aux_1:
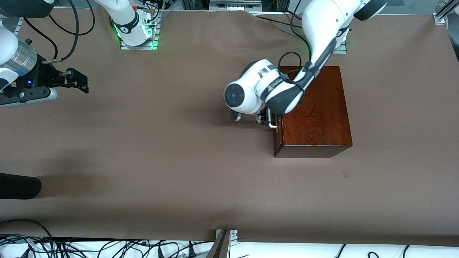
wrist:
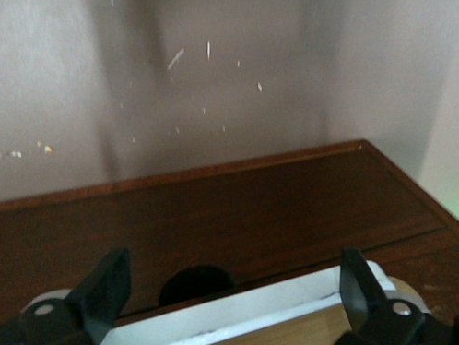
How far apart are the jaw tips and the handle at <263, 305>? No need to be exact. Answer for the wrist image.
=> 26 mm
